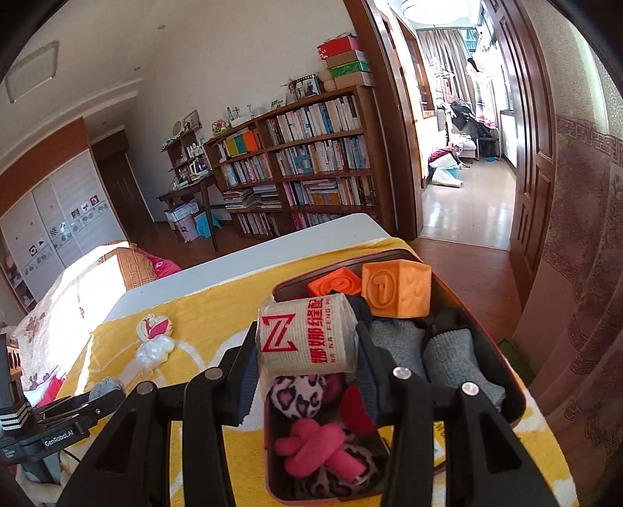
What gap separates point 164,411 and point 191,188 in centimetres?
241.6

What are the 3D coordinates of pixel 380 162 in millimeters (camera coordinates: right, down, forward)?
(442, -622, 1293)

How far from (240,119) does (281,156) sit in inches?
24.15

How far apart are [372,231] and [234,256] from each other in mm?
333

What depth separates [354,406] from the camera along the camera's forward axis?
0.14m

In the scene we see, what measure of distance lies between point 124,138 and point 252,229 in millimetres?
4269

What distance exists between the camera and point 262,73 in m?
1.39

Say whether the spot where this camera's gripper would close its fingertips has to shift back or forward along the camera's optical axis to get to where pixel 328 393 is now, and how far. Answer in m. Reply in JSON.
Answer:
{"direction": "forward", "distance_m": 0.037}

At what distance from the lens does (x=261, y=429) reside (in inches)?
7.49

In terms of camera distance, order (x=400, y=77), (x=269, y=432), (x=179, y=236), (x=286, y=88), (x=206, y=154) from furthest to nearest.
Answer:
(x=179, y=236)
(x=206, y=154)
(x=286, y=88)
(x=400, y=77)
(x=269, y=432)

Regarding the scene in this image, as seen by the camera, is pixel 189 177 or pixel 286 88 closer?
pixel 286 88

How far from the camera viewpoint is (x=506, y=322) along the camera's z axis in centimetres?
81.7

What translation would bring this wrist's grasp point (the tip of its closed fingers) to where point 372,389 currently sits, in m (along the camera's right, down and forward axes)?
(0.021, 0.005, -0.057)

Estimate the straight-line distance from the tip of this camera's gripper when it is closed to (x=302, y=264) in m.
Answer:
0.29

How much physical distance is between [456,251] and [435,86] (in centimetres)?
376.1

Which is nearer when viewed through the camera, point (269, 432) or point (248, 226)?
point (269, 432)

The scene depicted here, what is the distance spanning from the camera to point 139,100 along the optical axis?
2538 mm

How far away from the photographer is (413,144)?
133.9cm

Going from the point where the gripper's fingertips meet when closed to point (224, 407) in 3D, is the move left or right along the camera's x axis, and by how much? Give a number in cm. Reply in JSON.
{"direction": "left", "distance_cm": 2.7}

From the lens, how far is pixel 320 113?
1271 millimetres

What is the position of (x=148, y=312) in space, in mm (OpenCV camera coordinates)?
(-353, 103, 446)

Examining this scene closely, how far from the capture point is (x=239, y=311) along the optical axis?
364mm

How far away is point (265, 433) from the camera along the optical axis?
13.5 cm

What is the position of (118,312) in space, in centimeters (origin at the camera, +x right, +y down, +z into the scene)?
(-53.0, 13.0, 51.3)

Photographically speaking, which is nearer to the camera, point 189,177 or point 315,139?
point 315,139

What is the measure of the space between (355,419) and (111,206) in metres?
4.16

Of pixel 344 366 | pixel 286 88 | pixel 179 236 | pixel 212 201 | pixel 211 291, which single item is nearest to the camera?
pixel 344 366
